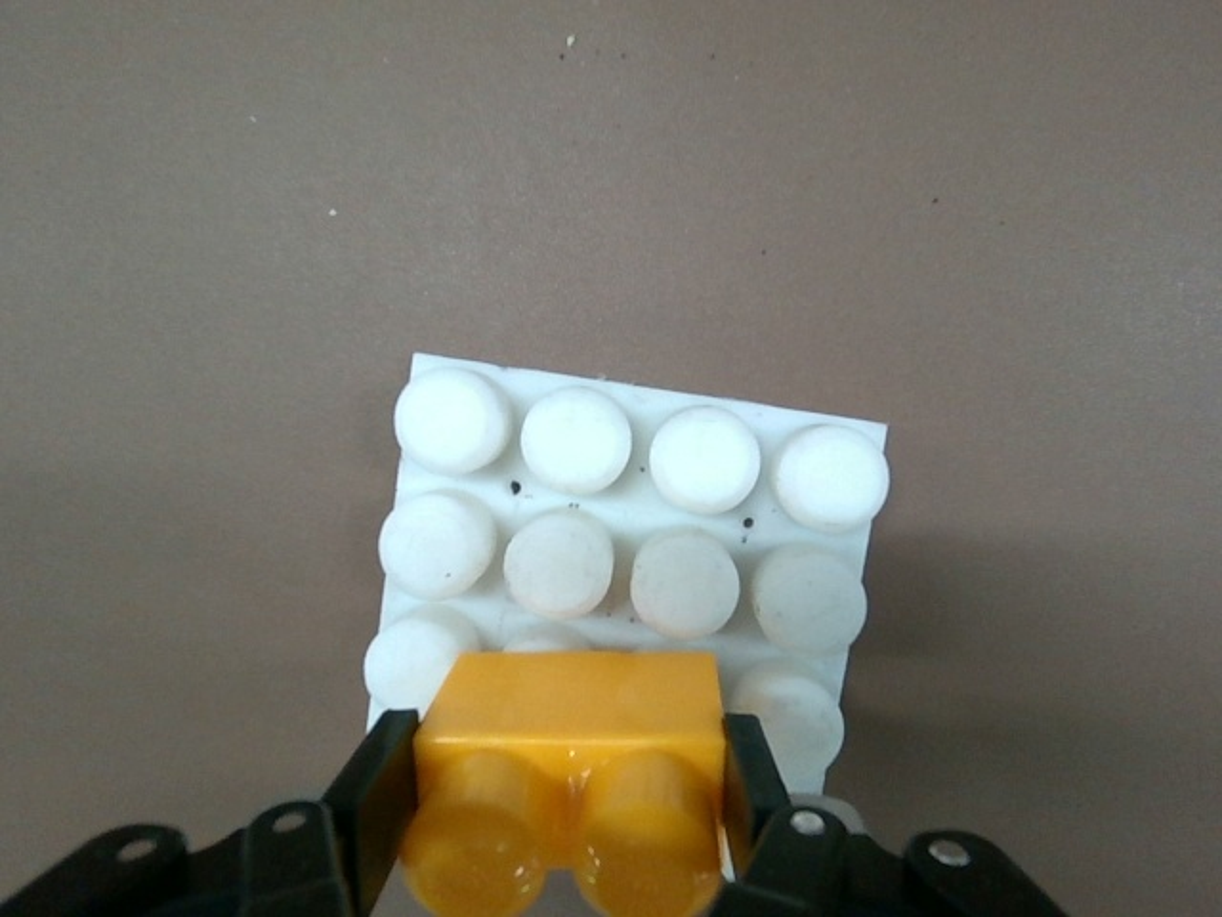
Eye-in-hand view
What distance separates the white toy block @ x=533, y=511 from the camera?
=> The white toy block @ x=533, y=511 lies at roughly 19.8 centimeters from the camera.
